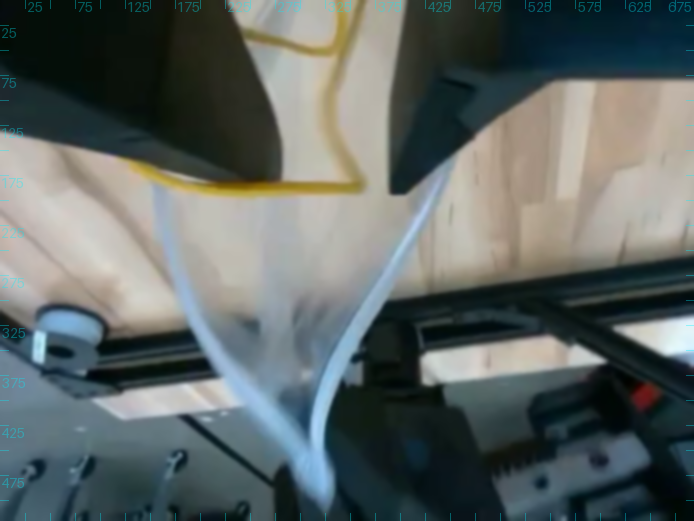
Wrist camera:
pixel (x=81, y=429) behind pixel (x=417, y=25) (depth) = 2464 millimeters
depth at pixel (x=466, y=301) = 431 millimeters
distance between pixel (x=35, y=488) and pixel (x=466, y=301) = 3536 millimeters
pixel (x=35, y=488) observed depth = 3002 millimeters
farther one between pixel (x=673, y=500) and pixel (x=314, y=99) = Pixel (x=314, y=99)
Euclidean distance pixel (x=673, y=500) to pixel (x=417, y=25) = 153 millimeters
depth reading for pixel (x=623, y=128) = 304 millimeters
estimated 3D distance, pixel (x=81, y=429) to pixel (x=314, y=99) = 2794 millimeters
